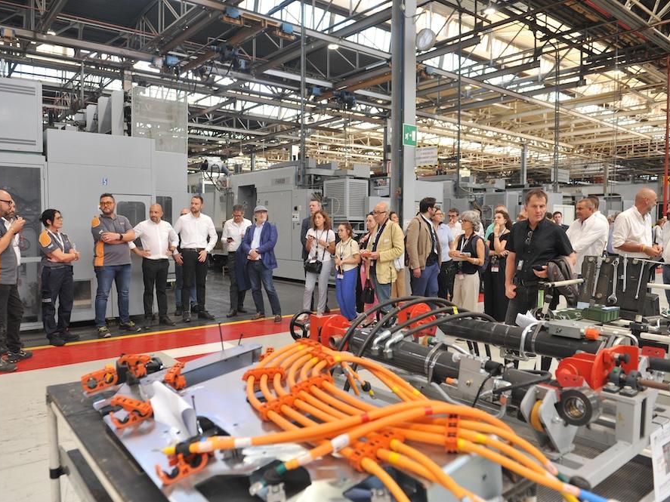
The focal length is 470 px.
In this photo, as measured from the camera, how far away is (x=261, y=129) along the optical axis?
13982 millimetres

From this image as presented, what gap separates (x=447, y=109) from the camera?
480 inches

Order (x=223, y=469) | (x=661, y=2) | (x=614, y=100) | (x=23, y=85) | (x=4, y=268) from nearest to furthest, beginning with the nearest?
(x=223, y=469), (x=4, y=268), (x=23, y=85), (x=661, y=2), (x=614, y=100)

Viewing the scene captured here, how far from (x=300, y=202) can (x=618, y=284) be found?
21.1ft

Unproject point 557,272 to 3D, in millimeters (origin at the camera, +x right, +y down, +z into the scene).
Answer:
(1544, 147, 3360)

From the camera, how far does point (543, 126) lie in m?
13.4

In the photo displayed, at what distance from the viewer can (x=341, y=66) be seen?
9.83m

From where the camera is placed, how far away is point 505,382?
133cm

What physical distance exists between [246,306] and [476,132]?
401 inches

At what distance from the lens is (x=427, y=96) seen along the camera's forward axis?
37.6 feet

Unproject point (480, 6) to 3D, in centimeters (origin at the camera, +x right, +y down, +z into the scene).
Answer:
(253, -426, 835)

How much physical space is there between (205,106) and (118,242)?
7.45 m

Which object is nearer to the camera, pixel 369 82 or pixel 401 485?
pixel 401 485

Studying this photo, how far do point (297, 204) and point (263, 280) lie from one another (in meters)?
3.18

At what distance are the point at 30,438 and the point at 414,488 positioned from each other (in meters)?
2.64

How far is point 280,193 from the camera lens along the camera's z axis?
9.15 meters

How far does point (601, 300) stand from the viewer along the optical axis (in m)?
2.90

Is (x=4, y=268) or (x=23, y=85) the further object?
(x=23, y=85)

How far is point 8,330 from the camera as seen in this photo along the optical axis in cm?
401

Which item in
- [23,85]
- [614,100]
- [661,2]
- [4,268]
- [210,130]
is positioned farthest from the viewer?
[210,130]

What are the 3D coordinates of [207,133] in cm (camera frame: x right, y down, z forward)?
(-394, -363, 1450)

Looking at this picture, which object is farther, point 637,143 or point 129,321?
point 637,143

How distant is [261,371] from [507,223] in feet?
16.2
